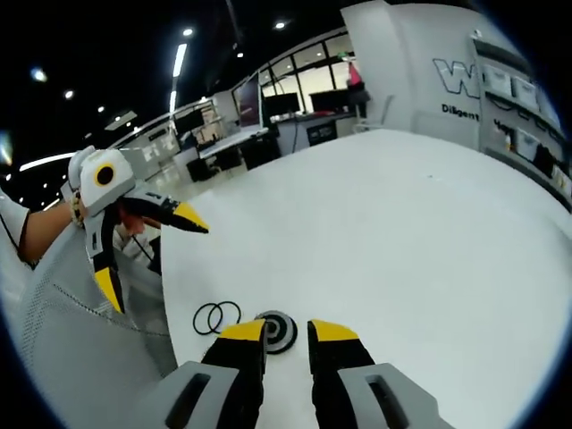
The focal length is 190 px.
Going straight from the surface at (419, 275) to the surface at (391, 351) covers 9.9 cm.
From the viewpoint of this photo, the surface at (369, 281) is 19.4 cm away.
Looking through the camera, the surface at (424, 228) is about 23.7 cm away.
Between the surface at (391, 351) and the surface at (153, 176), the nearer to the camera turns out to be the surface at (391, 351).
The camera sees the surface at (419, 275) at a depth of 17.9 cm.
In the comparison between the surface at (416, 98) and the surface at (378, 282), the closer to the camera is the surface at (378, 282).
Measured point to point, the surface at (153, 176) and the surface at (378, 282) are 475.3 cm apart.
